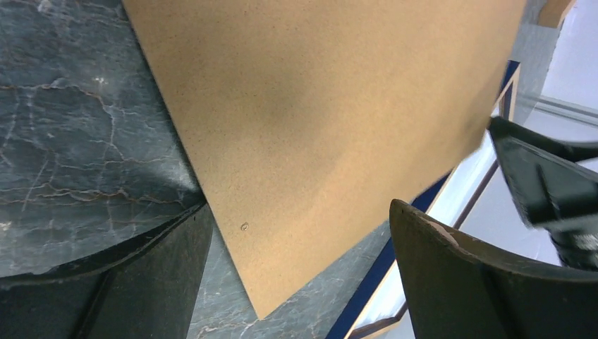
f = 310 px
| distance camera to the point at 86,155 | 4.0 inches |
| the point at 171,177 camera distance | 5.1 inches |
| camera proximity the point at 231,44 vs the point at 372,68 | the point at 231,44 |
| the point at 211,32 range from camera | 4.3 inches |
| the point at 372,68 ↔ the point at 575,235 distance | 10.4 inches |
